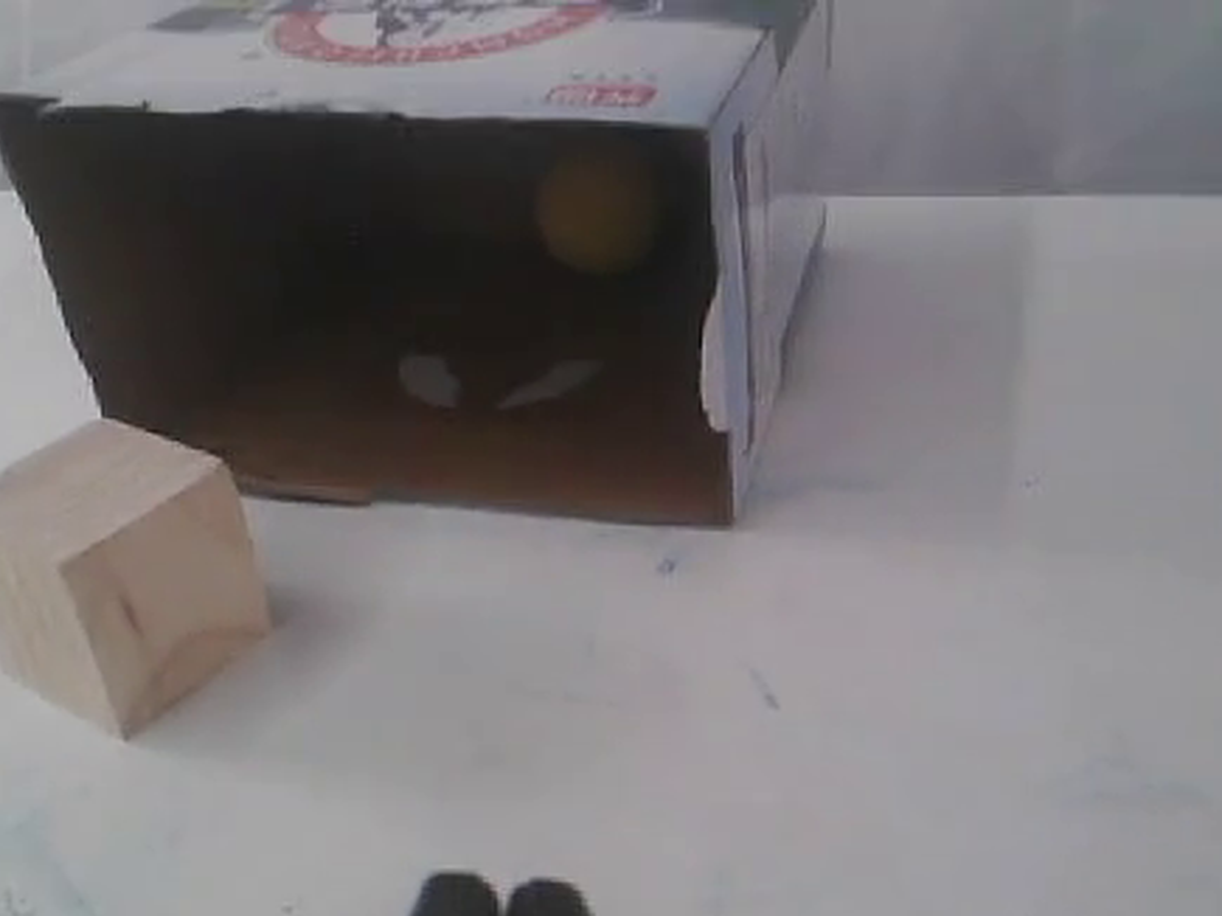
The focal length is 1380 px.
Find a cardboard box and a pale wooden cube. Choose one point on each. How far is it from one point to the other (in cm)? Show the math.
Cardboard box: at (276, 195), depth: about 57.8 cm
Pale wooden cube: at (102, 554), depth: about 37.8 cm
Gap in the image plane: about 15.9 cm
Depth gap = 57.8 - 37.8 = 20.0 cm
Straight-line distance = sqrt(gap in the image plane^2 + depth gap^2) = sqrt(15.9^2 + 20.0^2) = 25.6 cm
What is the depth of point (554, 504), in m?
0.471
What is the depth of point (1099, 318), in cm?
53.8
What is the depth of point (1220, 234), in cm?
58.4
